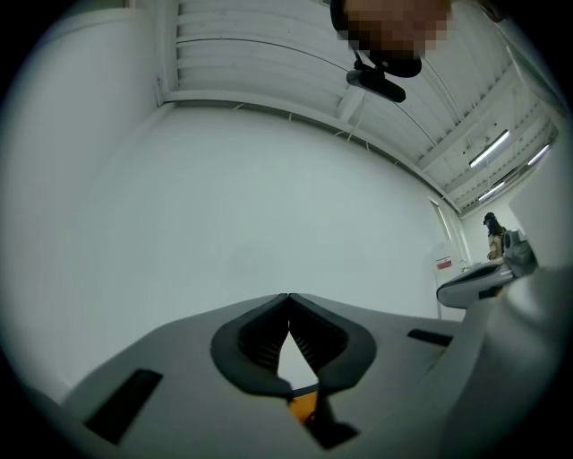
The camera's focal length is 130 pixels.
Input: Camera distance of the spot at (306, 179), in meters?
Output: It's 0.883 meters away.
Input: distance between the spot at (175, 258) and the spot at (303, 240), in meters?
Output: The distance is about 0.598 meters.
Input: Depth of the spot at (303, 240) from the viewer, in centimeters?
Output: Close to 68.1 centimeters.
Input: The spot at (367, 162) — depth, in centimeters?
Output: Roughly 129.0 centimeters.
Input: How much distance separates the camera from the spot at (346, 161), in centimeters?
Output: 115.1 centimeters.
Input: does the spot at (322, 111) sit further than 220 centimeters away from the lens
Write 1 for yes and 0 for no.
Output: 0
